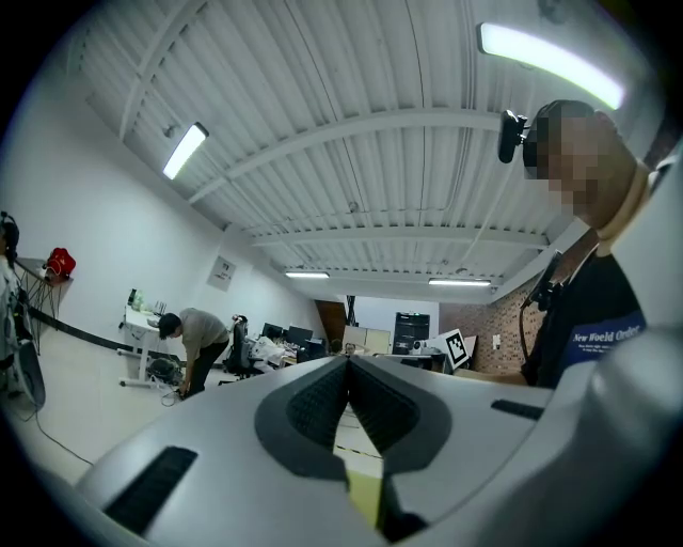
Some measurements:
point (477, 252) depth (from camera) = 228.4 centimeters
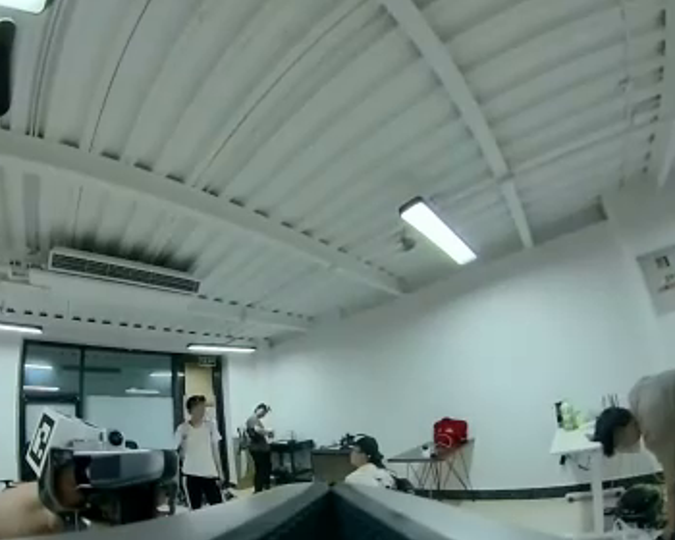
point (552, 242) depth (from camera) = 282.8 centimeters
